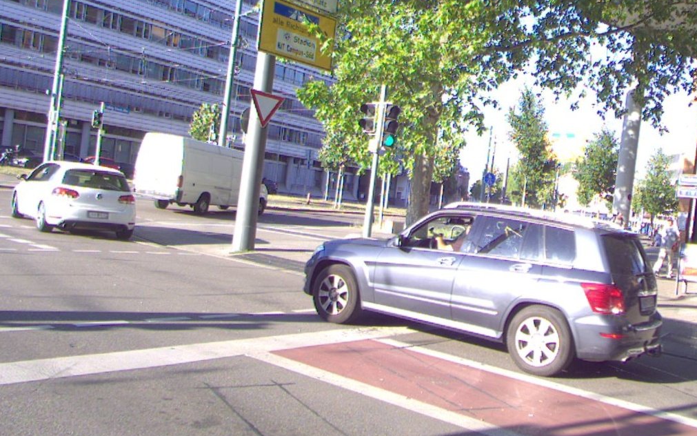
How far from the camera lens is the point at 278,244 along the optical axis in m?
17.7

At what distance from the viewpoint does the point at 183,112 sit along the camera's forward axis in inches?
2764

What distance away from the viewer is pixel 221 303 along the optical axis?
30.1ft

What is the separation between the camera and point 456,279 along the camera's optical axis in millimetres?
7365

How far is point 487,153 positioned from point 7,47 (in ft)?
127

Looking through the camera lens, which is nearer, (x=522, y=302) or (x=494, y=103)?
(x=522, y=302)

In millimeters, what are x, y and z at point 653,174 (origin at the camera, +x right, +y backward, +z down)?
(23549, -49568, -3291)

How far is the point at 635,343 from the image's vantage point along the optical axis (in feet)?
20.1

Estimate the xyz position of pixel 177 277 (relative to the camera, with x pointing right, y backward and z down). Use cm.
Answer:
(-254, -1101, 87)

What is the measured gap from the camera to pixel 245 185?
28430 millimetres

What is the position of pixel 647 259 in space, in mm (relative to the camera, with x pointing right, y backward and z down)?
(3002, -6467, 407)

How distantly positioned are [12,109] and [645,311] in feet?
202

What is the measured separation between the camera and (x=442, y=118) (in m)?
15.5

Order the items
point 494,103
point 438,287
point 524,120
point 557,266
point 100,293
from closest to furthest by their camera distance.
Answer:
point 557,266, point 438,287, point 100,293, point 494,103, point 524,120

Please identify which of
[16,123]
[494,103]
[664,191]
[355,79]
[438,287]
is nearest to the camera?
[438,287]

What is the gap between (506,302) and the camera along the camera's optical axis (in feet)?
22.9

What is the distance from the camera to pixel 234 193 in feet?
91.1

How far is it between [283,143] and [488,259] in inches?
2905

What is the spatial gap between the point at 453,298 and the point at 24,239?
957cm

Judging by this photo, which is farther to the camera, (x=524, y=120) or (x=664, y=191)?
(x=664, y=191)

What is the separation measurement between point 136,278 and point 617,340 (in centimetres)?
706

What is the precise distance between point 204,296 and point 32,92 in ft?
187

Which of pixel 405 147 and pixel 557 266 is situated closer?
pixel 557 266
